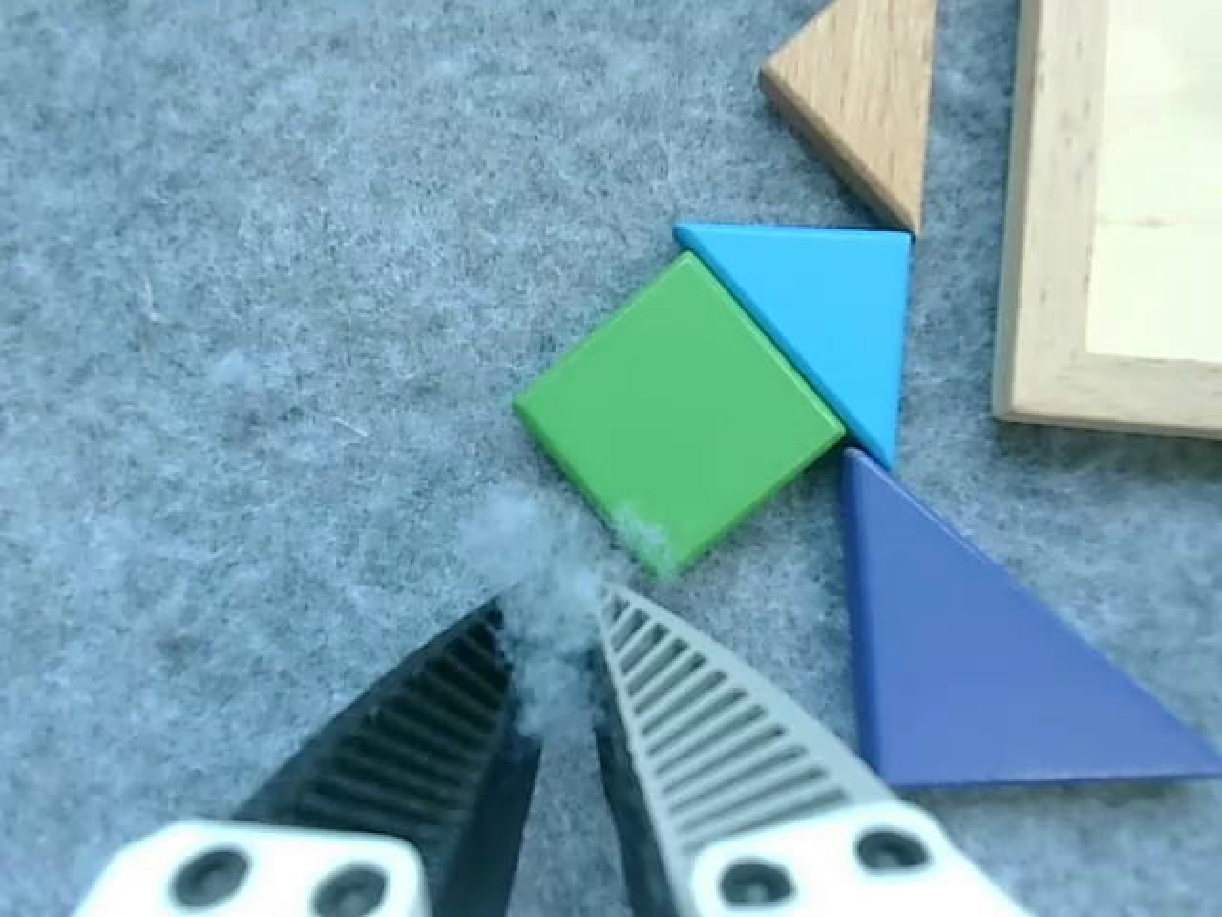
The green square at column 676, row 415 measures 3.4 centimetres across.
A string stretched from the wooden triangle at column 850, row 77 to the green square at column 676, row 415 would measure 5.3 centimetres.
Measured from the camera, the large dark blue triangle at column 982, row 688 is 11.5 centimetres away.
